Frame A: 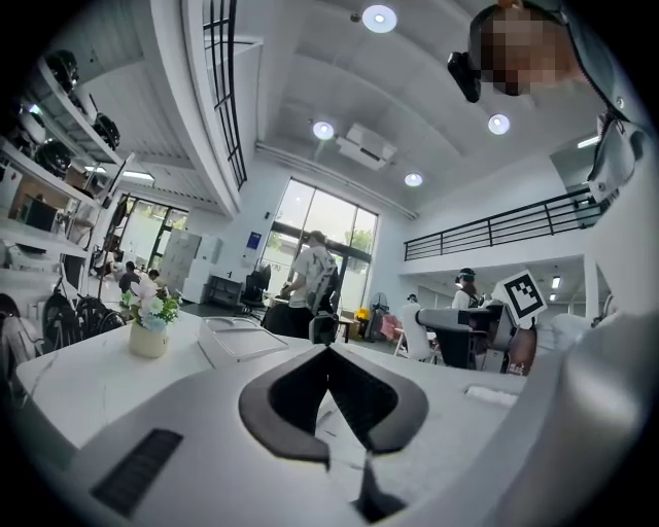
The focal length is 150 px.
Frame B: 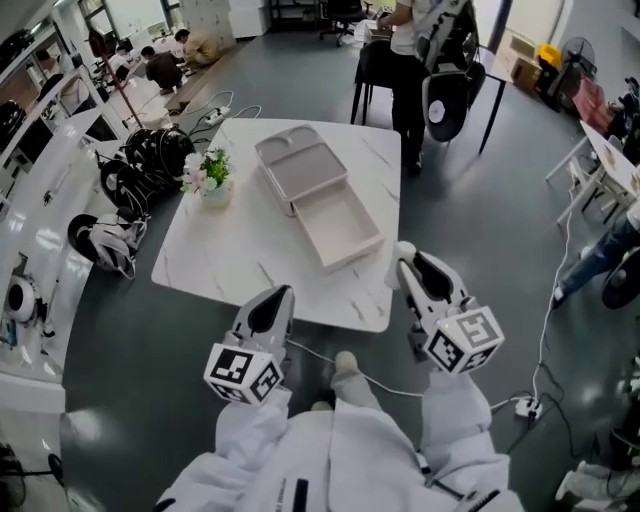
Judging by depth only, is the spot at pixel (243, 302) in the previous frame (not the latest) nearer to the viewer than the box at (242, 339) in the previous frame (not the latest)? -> no
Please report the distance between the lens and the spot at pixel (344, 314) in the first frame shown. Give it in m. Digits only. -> 4.61
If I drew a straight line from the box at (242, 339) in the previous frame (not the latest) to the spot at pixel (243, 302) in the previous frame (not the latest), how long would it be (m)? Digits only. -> 3.22
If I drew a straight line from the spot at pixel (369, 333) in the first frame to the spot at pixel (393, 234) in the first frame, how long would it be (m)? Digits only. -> 3.60
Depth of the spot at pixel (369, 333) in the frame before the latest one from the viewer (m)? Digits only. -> 4.33
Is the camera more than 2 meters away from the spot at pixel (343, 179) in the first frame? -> yes
